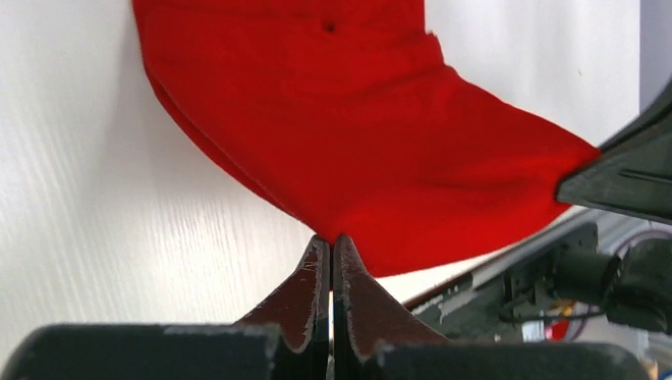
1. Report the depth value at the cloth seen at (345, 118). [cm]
28.7 centimeters
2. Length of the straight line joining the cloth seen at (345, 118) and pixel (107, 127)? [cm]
13.9 centimeters
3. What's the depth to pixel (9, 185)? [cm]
20.9 centimeters
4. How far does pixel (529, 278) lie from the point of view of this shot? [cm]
48.3 centimeters
